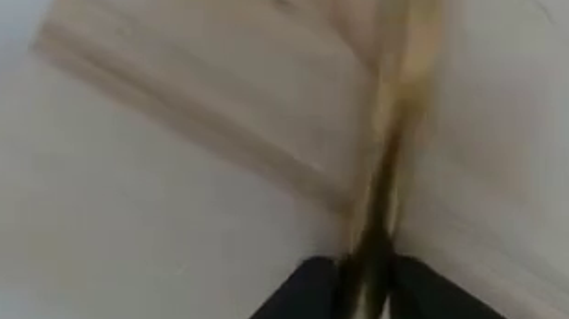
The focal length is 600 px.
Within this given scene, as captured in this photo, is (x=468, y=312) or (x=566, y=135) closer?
(x=468, y=312)

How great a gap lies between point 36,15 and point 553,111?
0.273ft

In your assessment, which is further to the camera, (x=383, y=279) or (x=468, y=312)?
(x=383, y=279)

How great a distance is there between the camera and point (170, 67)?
0.09m

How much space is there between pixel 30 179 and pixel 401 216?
0.06 metres

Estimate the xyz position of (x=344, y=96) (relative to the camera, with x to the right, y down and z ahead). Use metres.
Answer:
(0.010, -0.010, 0.094)

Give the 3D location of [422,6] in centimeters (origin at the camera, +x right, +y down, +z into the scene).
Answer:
(2.1, -2.3, 9.1)

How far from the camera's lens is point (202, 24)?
9.1cm

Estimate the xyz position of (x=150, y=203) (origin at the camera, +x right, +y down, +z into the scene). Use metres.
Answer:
(-0.022, 0.007, 0.098)

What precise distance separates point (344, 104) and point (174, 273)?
0.04 m

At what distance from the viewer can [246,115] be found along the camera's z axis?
3.72 inches

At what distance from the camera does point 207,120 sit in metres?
0.10

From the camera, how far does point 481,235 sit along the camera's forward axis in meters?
0.10

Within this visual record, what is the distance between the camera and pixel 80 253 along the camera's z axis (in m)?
0.10

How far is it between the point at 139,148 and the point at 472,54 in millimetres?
55

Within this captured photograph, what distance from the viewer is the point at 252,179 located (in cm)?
9.7

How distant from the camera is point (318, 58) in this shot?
0.303ft

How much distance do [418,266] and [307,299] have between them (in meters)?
0.02

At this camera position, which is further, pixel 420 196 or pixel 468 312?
pixel 420 196

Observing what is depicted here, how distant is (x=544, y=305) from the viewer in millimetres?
106
